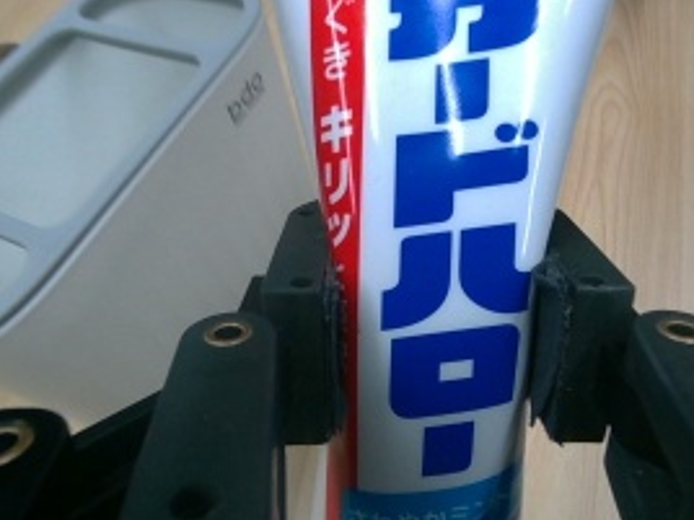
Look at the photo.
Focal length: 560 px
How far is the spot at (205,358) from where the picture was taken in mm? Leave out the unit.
70
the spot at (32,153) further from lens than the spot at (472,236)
yep
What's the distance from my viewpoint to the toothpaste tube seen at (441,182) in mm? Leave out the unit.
80
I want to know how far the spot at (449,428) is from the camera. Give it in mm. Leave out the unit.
90
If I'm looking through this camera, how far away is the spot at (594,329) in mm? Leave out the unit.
79
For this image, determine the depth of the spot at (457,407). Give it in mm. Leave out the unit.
90
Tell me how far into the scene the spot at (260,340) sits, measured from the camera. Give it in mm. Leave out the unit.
73
